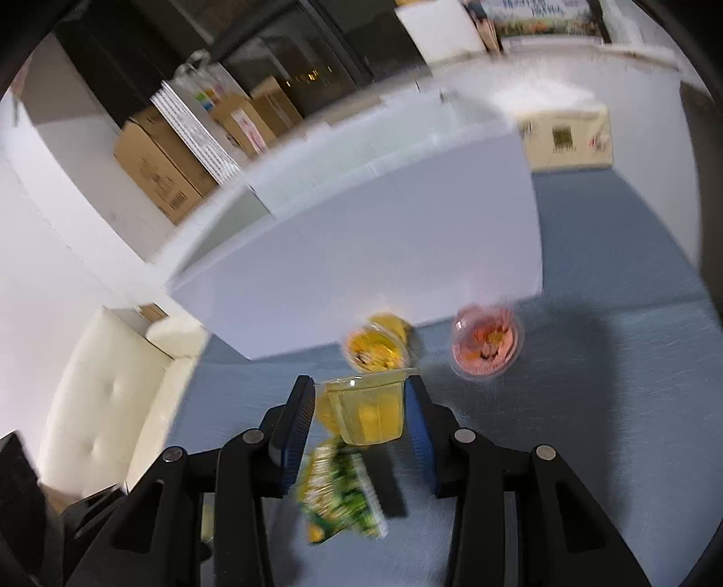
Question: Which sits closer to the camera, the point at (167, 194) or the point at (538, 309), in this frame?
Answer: point at (538, 309)

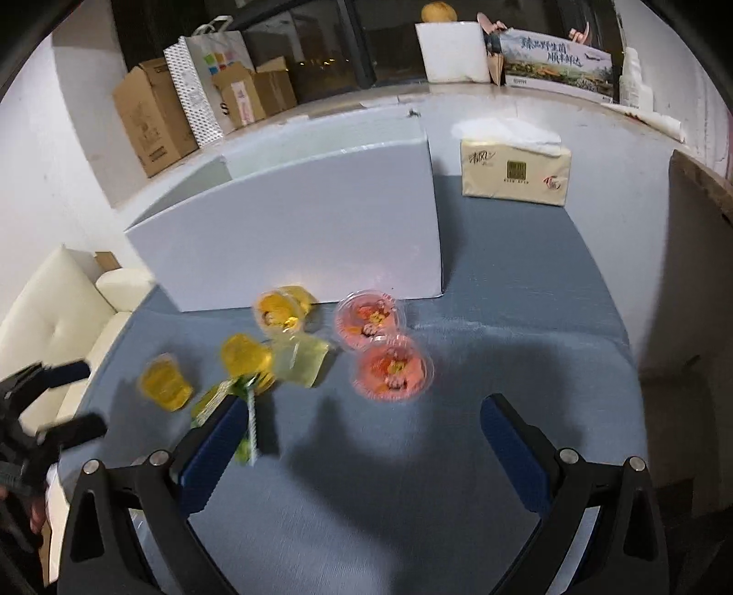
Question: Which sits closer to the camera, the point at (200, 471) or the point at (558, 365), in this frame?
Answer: point at (200, 471)

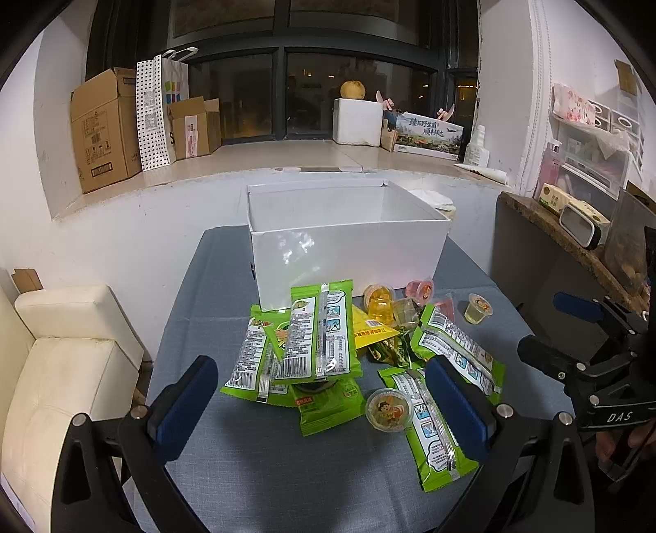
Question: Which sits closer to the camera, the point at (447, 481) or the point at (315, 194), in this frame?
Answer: point at (447, 481)

